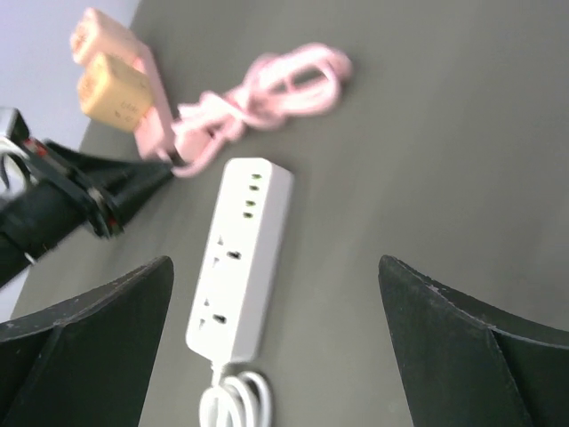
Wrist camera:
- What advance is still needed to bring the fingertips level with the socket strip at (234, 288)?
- ~45 mm
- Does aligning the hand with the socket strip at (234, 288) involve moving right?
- no
